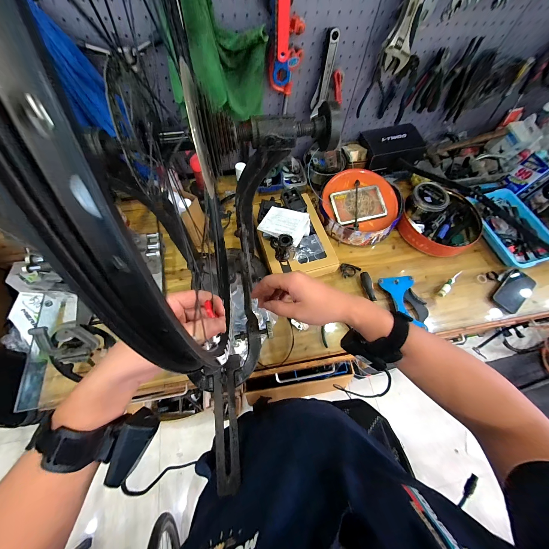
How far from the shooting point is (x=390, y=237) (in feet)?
2.949

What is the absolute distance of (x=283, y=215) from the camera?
762 mm

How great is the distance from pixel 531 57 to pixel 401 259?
0.742 metres

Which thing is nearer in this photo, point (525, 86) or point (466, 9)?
point (466, 9)

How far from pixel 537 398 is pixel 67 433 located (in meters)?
2.604

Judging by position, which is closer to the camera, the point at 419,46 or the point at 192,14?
the point at 192,14

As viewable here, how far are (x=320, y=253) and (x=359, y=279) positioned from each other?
0.532 feet

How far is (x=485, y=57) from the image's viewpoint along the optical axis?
73.0 cm

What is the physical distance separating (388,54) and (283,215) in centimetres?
51.1

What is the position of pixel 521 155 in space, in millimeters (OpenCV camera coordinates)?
(992, -480, 930)

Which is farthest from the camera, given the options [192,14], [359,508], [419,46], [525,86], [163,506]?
[163,506]

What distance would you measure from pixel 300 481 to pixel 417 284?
0.757 m

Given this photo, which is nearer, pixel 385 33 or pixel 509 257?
pixel 385 33

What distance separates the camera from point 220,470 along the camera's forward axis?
0.278m

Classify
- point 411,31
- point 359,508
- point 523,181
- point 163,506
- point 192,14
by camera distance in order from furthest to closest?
point 163,506, point 523,181, point 411,31, point 192,14, point 359,508

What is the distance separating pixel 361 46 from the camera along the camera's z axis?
669mm

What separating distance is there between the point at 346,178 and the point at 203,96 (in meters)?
0.527

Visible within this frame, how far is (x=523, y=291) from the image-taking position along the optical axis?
820 mm

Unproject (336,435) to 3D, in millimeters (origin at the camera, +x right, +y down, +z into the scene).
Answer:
(83, 217, 312)

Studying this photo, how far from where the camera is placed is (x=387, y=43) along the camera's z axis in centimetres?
62.0

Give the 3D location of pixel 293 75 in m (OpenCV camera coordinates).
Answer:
(0.060, -0.620, 0.720)

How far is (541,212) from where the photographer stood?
0.915 m

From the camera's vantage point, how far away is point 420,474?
1141 mm
